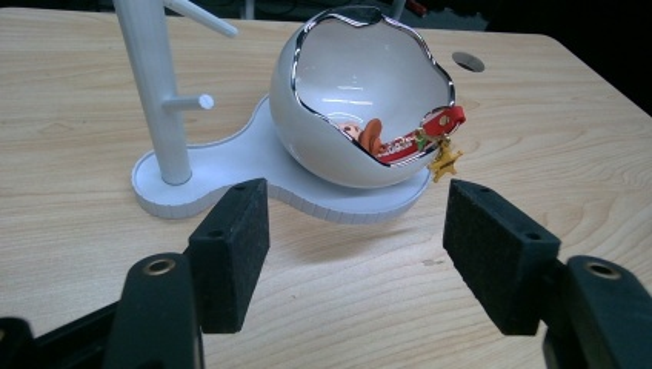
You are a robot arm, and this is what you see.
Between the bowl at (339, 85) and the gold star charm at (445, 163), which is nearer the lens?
the gold star charm
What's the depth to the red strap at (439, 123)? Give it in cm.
24.2 centimetres
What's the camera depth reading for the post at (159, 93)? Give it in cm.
17.8 centimetres
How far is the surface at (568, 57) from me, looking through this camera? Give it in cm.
56.4 centimetres
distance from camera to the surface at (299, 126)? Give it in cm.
20.8 centimetres
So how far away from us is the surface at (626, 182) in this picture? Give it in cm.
37.6 centimetres
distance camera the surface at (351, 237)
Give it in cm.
25.5 centimetres
